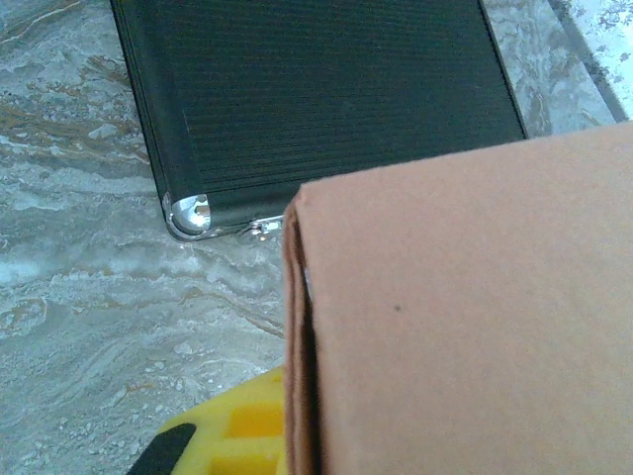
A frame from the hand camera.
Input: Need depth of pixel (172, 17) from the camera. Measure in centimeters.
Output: The depth is 20.5 cm.
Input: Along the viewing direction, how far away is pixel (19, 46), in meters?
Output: The camera is 0.228 m from pixel (19, 46).
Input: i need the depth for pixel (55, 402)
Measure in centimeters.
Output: Its depth is about 20.2 cm.
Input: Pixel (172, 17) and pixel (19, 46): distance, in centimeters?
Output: Somewhere around 10.2 cm.
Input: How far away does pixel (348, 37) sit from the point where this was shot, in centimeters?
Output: I'd estimate 25.9 cm.
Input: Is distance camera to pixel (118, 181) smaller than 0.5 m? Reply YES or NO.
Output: YES
